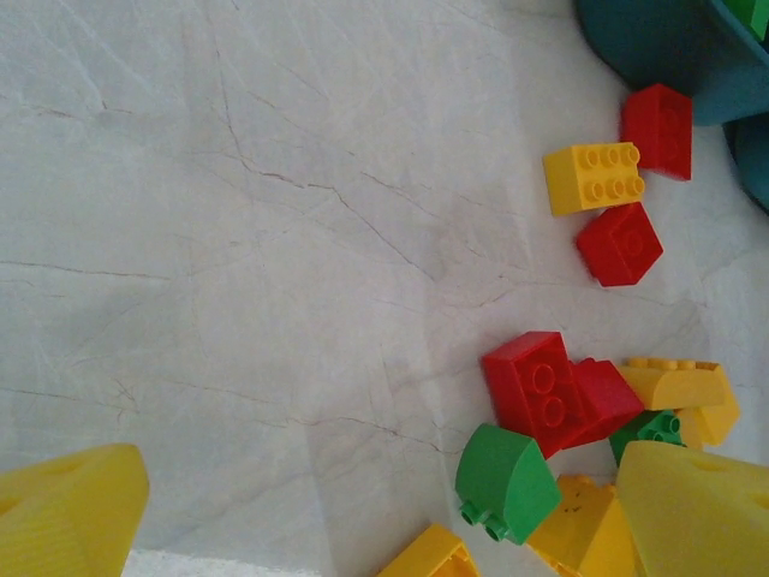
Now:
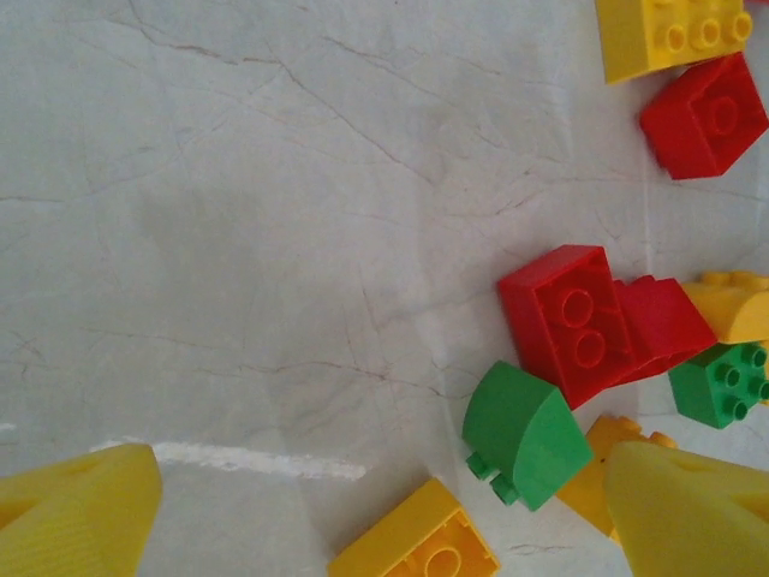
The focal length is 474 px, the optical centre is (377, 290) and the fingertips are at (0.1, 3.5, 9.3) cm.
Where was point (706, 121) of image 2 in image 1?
[622, 246]
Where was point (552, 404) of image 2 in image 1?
[530, 453]
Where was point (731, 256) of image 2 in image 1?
[646, 347]
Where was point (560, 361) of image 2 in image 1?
[533, 420]
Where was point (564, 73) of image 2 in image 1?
[524, 208]
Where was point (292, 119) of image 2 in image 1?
[339, 228]
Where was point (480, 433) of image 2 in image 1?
[470, 483]
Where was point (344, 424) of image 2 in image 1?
[364, 473]
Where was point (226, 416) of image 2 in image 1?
[273, 462]
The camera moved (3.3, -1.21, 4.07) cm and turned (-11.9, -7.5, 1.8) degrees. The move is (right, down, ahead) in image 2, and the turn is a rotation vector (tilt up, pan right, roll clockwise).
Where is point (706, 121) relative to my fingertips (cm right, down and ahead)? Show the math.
Match in image 1: (622, 246)
Lens distortion: small, but the parallax is too slight for a reliable depth
Depth ≈ 16.8 cm
Right of the camera ≈ 11.9 cm
Down from the camera ≈ -6.1 cm
Offset = (right, down, depth) − fingertips = (11.9, -6.1, 16.8) − (0.1, 3.5, 9.3) = (11.8, -9.6, 7.5) cm
Is that point where the fingertips would close? no
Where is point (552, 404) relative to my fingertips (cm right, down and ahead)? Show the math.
Match in image 1: (530, 453)
Lens distortion: small
Corrected for the turn = (530, 453) rotated by (11.9, 7.5, -1.8) degrees = (596, 348)
Shift in y = 348 − 404 = -56 px
Pixels from centre = 348 − 290 = 58 px
Depth = (focal length × move down − pixels from centre × move ahead) ÷ shift = (474 × (-1.21) − 58 × 4.07) ÷ (-56) = (-573.54 − 236.06) ÷ (-56) = -809.6 ÷ (-56) = 14.5 cm
Right of the camera = (x − centre x) × depth ÷ focal length = (552 − 377) × 14.5 ÷ 474 = 5.4 cm
Down from the camera = (y − centre y) × depth ÷ focal length = (404 − 290) × 14.5 ÷ 474 = 3.5 cm
Offset = (right, down, depth) − fingertips = (5.4, 3.5, 14.5) − (0.1, 3.5, 9.3) = (5.3, 0.0, 5.2) cm
Is that point where the fingertips would close? no
